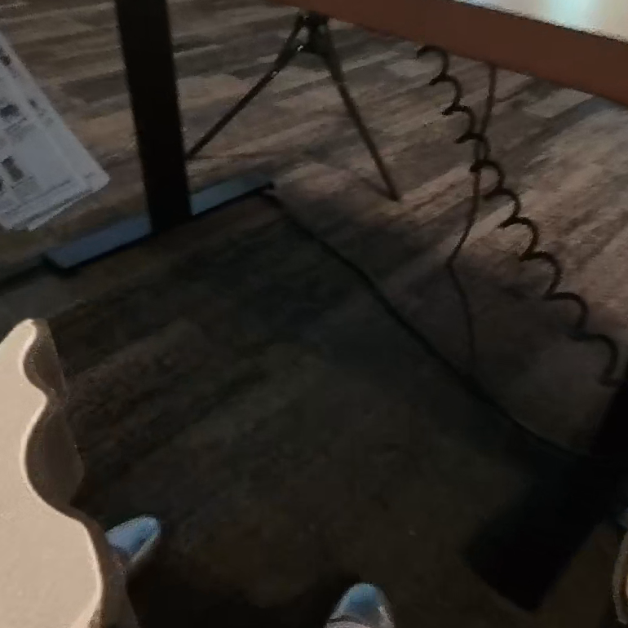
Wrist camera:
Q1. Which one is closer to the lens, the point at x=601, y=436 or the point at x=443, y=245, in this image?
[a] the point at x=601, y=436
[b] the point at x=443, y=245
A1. a

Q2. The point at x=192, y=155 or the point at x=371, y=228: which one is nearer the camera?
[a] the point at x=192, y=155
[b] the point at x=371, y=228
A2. b

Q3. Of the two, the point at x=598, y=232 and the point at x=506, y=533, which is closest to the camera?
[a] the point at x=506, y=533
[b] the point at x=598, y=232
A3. a

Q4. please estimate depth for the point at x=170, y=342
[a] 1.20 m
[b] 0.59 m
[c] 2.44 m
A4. a

